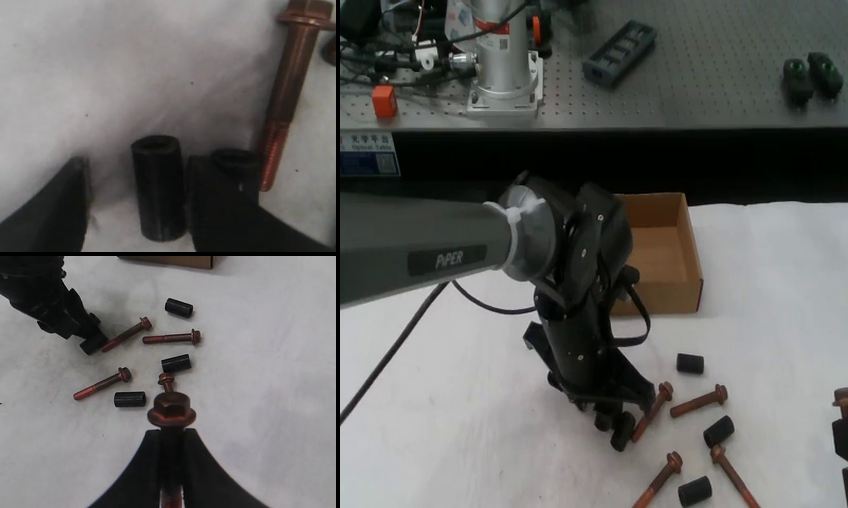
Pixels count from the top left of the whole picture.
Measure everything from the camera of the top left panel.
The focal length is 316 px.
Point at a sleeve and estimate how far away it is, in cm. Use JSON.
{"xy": [158, 186], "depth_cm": 10.8}
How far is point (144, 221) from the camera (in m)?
0.113
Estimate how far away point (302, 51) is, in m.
0.112
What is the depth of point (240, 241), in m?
0.066
